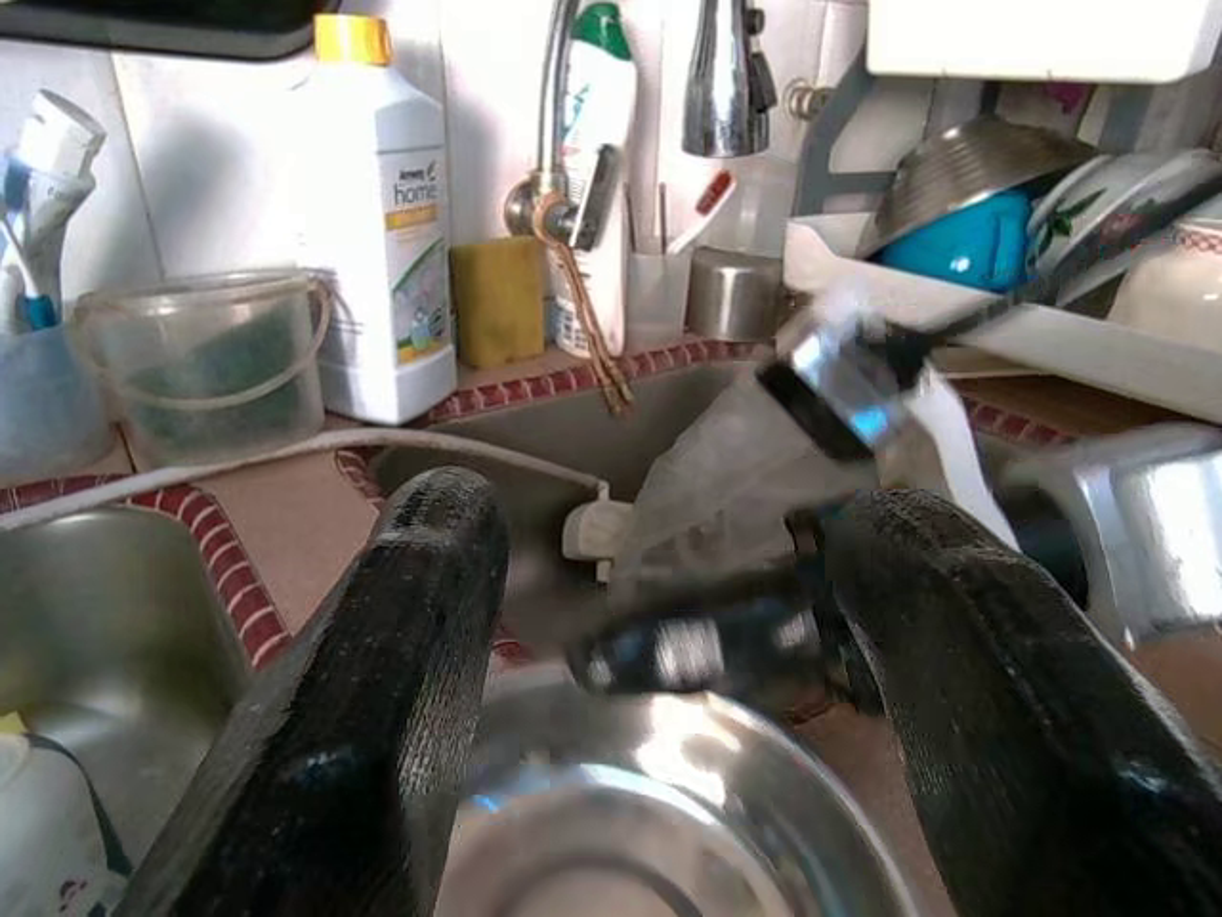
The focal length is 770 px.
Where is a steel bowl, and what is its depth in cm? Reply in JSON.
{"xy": [986, 153], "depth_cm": 62.6}
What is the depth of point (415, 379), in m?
0.48
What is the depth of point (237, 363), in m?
0.40
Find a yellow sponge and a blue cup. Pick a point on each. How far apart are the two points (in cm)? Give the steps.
Yellow sponge: pixel (499, 276), depth ≈ 56.8 cm
Blue cup: pixel (974, 247), depth ≈ 63.6 cm
Difference across the image ≈ 38.4 cm
Depth difference = 63.6 - 56.8 = 6.8 cm
Distance = sqrt(difference across the image^2 + depth difference^2) = sqrt(38.4^2 + 6.8^2) = 39.0 cm
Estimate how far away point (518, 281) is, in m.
0.58
